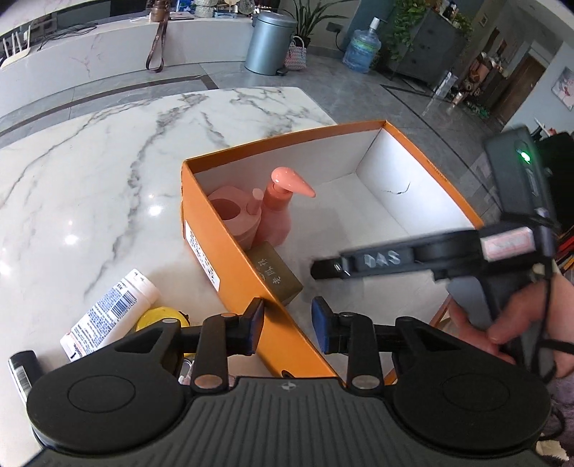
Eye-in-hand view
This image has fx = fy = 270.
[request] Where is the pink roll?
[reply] The pink roll is inside the orange-brown box with the white interior.
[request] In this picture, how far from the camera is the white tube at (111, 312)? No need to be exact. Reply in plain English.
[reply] The range from the camera to the white tube at (111, 312) is 8 inches.
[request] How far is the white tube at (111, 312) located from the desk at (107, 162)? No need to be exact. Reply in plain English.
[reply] Going straight from the white tube at (111, 312) to the desk at (107, 162) covers 9 inches.
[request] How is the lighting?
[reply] Bright and even
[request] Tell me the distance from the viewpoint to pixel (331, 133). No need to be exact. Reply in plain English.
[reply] Looking through the camera, pixel (331, 133) is about 11 inches away.
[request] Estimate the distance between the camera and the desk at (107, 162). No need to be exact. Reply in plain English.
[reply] The distance from the camera to the desk at (107, 162) is 12 inches.
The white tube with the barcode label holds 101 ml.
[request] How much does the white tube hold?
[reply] The white tube holds 101 ml.
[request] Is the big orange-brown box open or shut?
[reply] The big orange-brown box is open.
